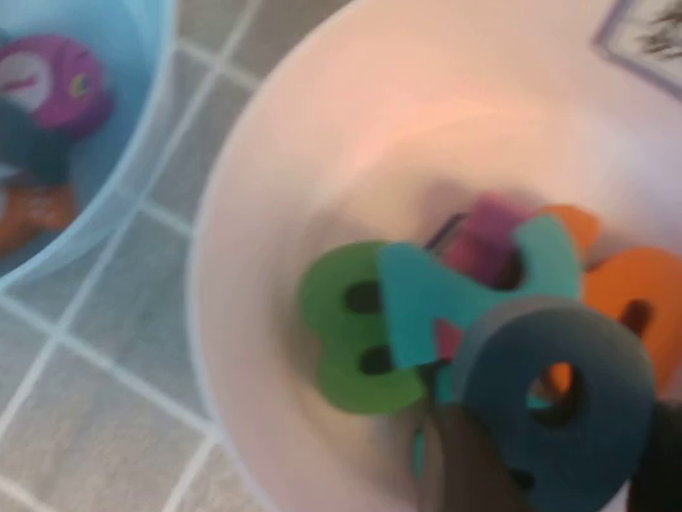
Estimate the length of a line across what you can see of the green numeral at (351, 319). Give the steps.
Actual size ≈ 3.7 cm
Edge pixels: (333, 251), (378, 413)
Size in the image = √((378 - 333)² + (413 - 251)²) = 168 px
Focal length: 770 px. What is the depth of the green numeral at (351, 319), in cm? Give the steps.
Depth = focal length · actual size / size in the image = 770 · 3.7 / 168 = 17.0 cm
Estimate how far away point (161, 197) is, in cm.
19.5
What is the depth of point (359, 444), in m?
0.18
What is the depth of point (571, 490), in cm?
11.4
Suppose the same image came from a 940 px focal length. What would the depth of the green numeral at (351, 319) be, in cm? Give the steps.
Depth = focal length · actual size / size in the image = 940 · 3.7 / 168 = 20.7 cm
